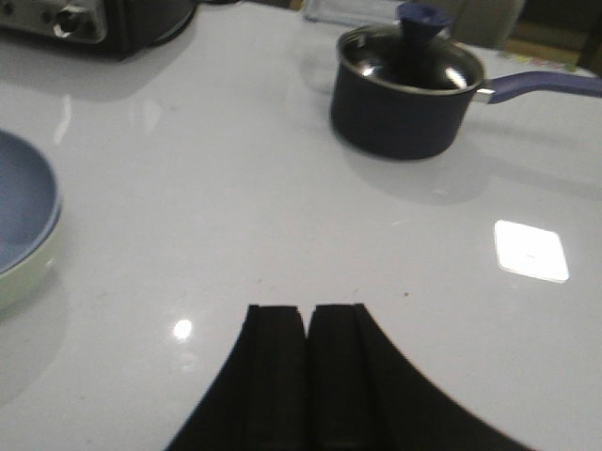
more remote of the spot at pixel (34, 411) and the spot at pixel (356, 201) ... the spot at pixel (356, 201)
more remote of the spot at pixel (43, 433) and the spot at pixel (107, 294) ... the spot at pixel (107, 294)
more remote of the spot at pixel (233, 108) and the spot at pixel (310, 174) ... the spot at pixel (233, 108)
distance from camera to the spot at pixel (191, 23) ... 30 inches
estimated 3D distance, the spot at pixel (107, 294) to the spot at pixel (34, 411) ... 4 inches
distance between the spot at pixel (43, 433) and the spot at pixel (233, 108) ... 16 inches
